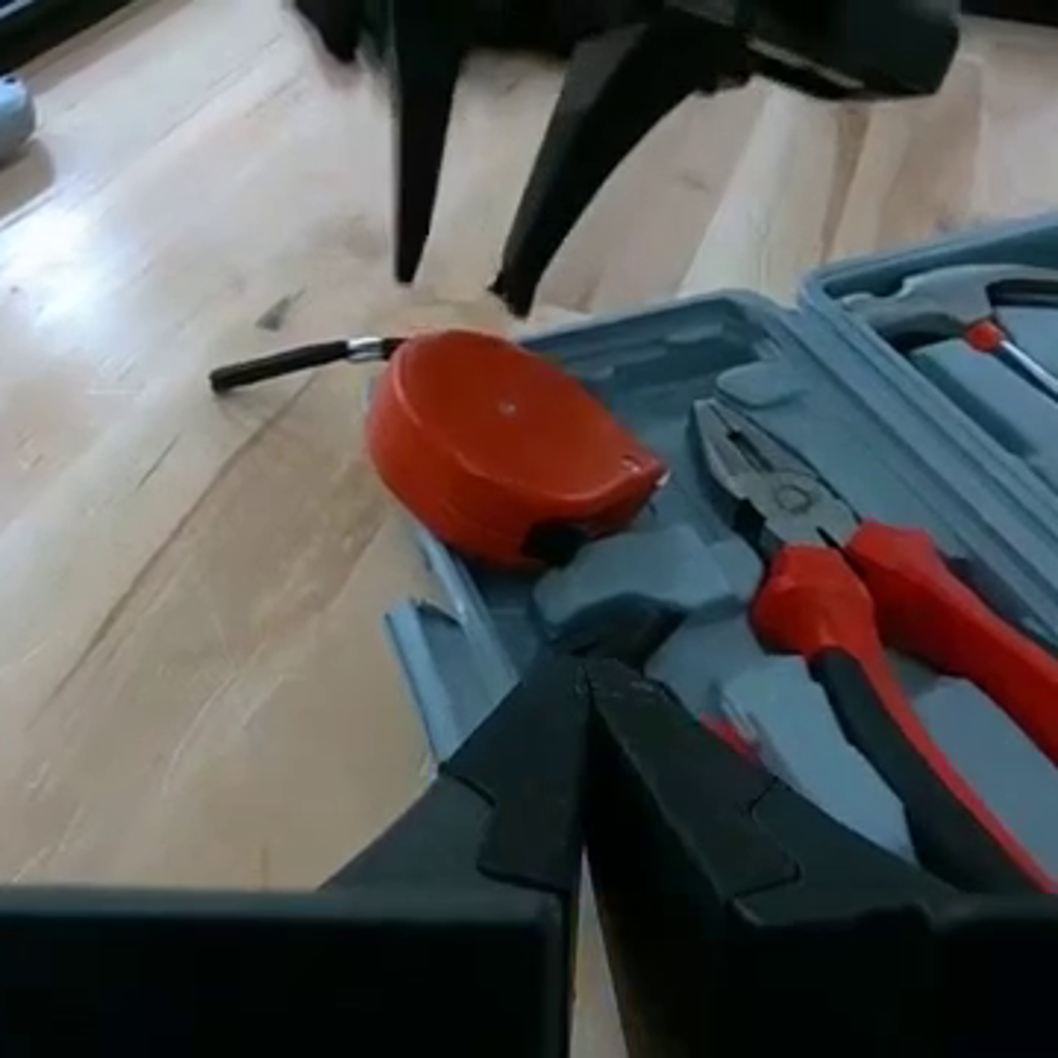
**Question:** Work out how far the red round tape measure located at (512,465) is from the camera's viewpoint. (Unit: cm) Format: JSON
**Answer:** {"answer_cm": 21.1}

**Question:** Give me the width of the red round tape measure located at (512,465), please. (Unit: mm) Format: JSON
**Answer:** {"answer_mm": 63}

